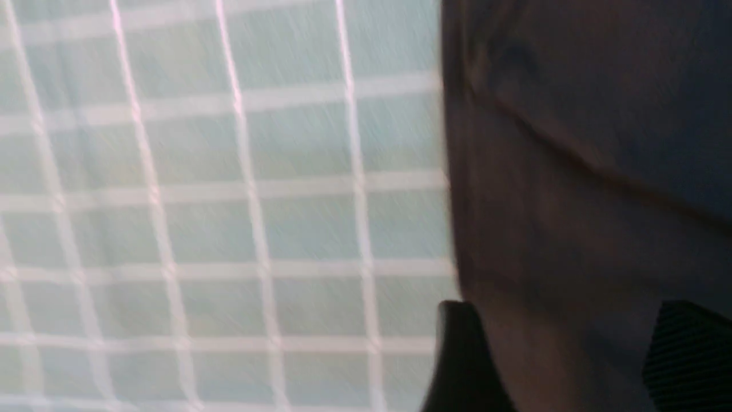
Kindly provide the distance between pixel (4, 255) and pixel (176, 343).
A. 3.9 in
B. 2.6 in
A. 3.9 in
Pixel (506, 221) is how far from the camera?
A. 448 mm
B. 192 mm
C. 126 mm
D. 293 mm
B. 192 mm
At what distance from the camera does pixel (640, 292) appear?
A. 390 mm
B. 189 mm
B. 189 mm
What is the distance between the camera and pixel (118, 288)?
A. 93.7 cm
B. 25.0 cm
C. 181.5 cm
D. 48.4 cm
B. 25.0 cm
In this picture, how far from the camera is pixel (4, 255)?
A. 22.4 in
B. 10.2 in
B. 10.2 in
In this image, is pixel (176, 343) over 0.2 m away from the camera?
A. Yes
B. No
A. Yes
